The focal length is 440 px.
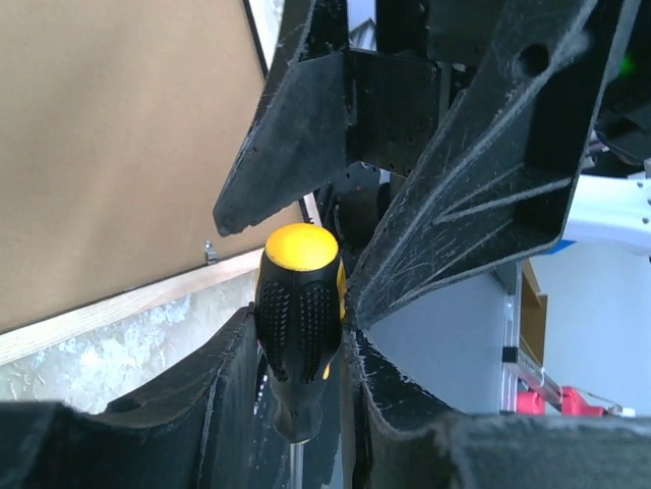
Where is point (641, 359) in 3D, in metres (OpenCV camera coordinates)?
(1.497, 0.542, 2.048)

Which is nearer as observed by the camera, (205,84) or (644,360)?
(205,84)

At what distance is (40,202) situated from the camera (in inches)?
9.99

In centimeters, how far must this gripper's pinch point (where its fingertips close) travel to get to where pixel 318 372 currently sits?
1.9

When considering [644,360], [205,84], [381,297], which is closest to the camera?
[381,297]

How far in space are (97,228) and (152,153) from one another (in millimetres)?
70

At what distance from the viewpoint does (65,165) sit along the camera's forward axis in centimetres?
26.7

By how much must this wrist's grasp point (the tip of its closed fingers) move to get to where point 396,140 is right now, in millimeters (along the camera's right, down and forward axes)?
(38, -70, 37)

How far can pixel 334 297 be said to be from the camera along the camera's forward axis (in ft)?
0.41

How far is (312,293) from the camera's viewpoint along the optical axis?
0.401ft

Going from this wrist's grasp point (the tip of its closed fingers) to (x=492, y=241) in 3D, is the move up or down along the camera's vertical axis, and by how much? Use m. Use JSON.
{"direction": "up", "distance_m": 0.026}

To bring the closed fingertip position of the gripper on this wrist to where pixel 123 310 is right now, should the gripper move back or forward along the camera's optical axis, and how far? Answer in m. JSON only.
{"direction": "forward", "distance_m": 0.124}

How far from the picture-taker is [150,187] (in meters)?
0.31

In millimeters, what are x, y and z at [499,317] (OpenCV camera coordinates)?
(317, 132, 792)

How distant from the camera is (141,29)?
321 mm

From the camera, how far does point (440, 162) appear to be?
114 mm

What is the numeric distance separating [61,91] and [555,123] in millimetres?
280

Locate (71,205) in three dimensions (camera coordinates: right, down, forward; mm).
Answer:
(-156, -24, 266)

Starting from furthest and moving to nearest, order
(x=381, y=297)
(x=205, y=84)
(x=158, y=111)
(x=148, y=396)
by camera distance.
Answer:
(x=205, y=84) → (x=158, y=111) → (x=381, y=297) → (x=148, y=396)

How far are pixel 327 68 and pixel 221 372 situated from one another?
0.12m

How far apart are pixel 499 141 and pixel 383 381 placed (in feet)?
0.25

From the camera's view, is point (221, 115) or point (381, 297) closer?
point (381, 297)

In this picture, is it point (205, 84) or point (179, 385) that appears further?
point (205, 84)

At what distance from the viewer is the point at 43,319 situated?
0.806 feet

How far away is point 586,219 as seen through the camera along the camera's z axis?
371mm

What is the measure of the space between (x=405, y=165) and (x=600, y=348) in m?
2.42

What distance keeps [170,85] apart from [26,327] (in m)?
0.20
